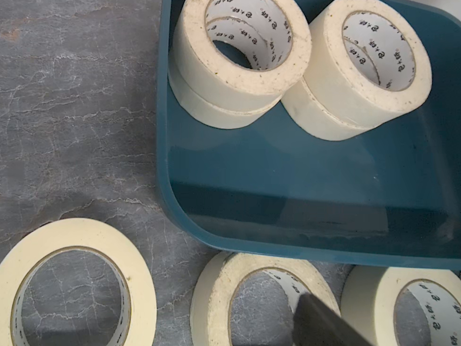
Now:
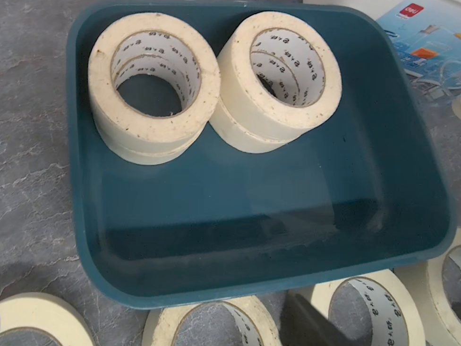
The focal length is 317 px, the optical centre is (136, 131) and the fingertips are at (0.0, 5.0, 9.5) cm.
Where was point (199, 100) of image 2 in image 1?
[289, 62]
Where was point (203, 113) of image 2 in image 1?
[292, 74]
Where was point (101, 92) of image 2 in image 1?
[194, 34]
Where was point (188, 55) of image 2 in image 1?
[280, 19]
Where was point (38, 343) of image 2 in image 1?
[90, 275]
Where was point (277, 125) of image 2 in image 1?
[364, 104]
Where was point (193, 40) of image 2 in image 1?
[288, 5]
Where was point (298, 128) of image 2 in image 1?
[386, 111]
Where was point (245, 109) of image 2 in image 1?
[330, 84]
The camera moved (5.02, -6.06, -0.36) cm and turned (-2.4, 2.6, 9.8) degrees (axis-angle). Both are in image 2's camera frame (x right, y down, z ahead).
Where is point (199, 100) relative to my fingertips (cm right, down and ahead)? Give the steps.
In image 1: (289, 62)
Lens distortion: small
Without the rotation = (289, 62) rotated by (2.4, -2.6, -9.8) degrees = (258, 26)
Parallax in y = 26 − 100 = -74 px
Pixels from centre = 26 − 131 = -105 px
Depth = (focal length × move down − pixels from centre × move ahead) / parallax = (317 × (-6.06) − (-105) × (-0.36)) / (-74) = (-1921.02 − 37.8) / (-74) = -1958.82 / (-74) = 26.5 cm
Right of the camera ≈ 5.3 cm
Down from the camera ≈ -2.4 cm
Offset = (right, down, depth) − fingertips = (5.3, -2.4, 26.5) − (0.0, 5.0, 9.5) = (5.3, -7.4, 17.0) cm
Is that point where the fingertips would close? no
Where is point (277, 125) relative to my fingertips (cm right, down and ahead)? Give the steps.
In image 1: (364, 104)
Lens distortion: small
Without the rotation = (364, 104) rotated by (2.4, -2.6, -9.8) degrees = (336, 55)
Parallax in y = 55 − 125 = -70 px
Pixels from centre = 55 − 131 = -76 px
Depth = (focal length × move down − pixels from centre × move ahead) / parallax = (317 × (-6.06) − (-76) × (-0.36)) / (-70) = (-1921.02 − 27.36) / (-70) = -1948.38 / (-70) = 27.8 cm
Right of the camera = (x − centre x) × depth / focal length = (277 − 136) × 27.8 / 317 = 12.4 cm
Down from the camera = (y − centre y) × depth / focal length = (125 − 131) × 27.8 / 317 = -0.5 cm
Offset = (right, down, depth) − fingertips = (12.4, -0.5, 27.8) − (0.0, 5.0, 9.5) = (12.4, -5.5, 18.3) cm
Is that point where the fingertips would close? no
